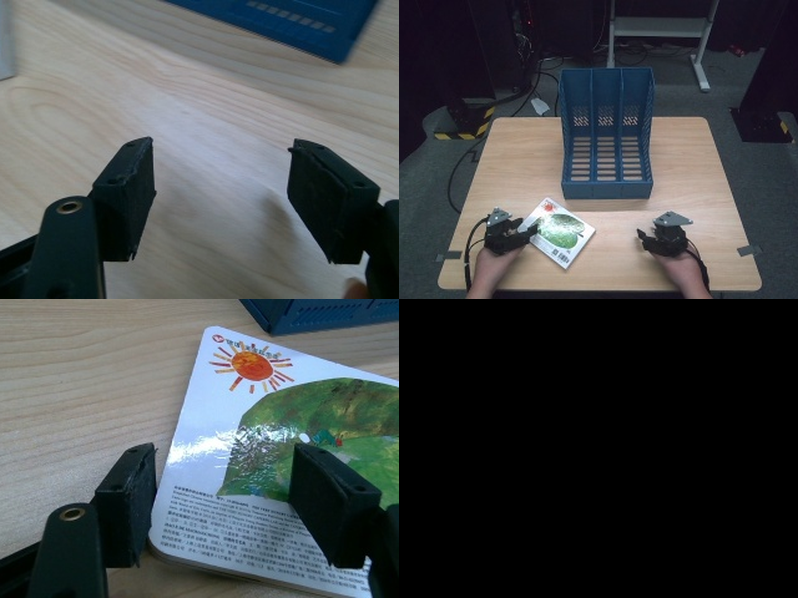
camera depth of the surface at <235, 461>:
10.3 cm
camera depth of the book at <271, 456>:
10.9 cm
camera depth of the surface at <218, 371>:
14.6 cm
camera depth of the surface at <292, 562>:
9.0 cm
camera depth of the surface at <81, 486>:
10.3 cm
camera depth of the surface at <212, 582>:
9.6 cm
estimated 3D distance, the surface at <235, 461> to the book at <271, 456>:
1.6 cm
the surface at <81, 486> → the surface at <377, 508> length:
9.6 cm
